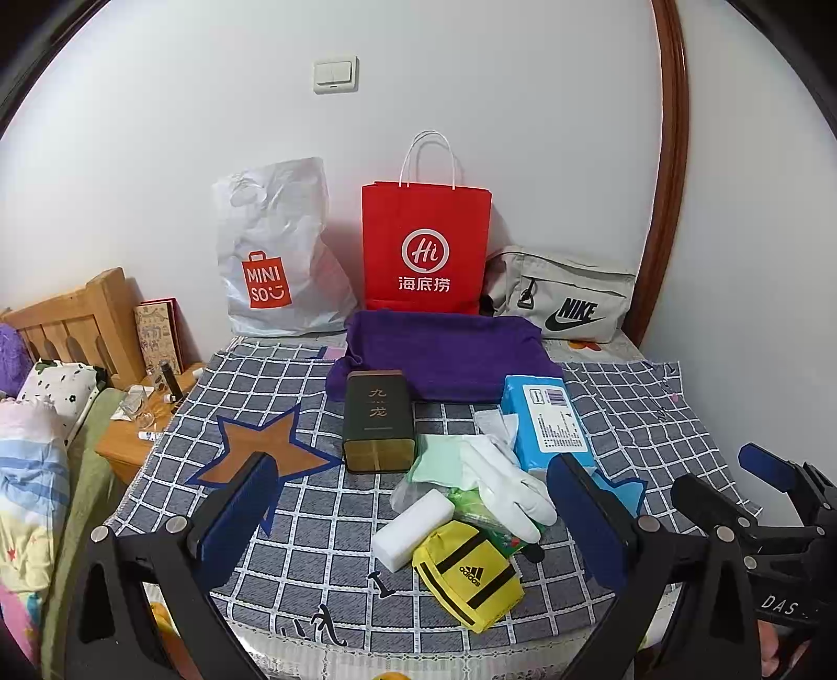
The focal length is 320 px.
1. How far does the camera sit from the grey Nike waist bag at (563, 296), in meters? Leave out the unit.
0.584
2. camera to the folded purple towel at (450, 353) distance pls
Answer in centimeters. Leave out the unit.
56.5
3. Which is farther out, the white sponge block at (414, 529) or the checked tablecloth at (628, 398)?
checked tablecloth
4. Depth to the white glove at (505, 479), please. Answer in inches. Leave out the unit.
11.5
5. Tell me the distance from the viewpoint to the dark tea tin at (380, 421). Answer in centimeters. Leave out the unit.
34.6
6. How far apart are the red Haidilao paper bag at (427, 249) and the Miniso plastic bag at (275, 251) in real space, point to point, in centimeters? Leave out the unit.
26.4
